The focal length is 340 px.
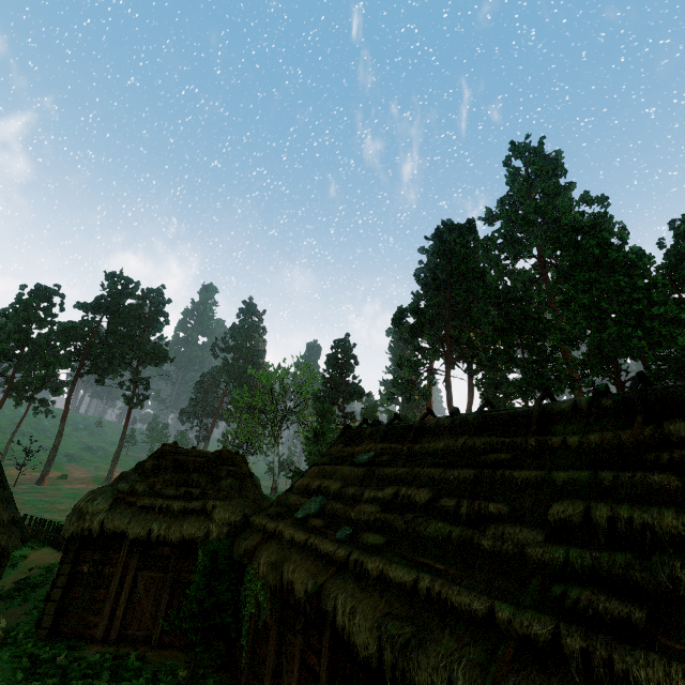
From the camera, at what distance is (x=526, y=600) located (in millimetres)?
4656

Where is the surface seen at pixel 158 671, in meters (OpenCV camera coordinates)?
(-5.32, 9.53, 9.92)

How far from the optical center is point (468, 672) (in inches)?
169

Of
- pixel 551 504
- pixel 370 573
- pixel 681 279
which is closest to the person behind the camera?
pixel 551 504

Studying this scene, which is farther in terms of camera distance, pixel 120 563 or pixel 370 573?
pixel 120 563

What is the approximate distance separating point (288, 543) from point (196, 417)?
7449 cm

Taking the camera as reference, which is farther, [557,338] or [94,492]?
[557,338]

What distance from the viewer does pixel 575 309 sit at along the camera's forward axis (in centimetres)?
2919

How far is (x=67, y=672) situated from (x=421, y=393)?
1338 inches

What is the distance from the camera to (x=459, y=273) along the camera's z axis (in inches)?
1535

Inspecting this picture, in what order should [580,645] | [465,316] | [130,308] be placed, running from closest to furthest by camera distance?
[580,645] → [465,316] → [130,308]

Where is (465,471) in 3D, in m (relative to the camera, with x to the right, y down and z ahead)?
(2.79, 2.93, 7.79)

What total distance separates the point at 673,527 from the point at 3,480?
2191 cm

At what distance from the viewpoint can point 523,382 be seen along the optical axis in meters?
32.2

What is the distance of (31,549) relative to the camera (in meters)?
20.9

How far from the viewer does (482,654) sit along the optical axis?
4.40 meters

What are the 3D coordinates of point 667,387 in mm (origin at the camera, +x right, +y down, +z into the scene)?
(6276, 879, 6617)

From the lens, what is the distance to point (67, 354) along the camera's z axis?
58.7 m

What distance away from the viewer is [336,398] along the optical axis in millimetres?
50906

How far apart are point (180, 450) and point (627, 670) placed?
15.5 m

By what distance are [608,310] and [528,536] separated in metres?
30.2

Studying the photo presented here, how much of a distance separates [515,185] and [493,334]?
4047cm

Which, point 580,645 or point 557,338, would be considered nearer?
point 580,645
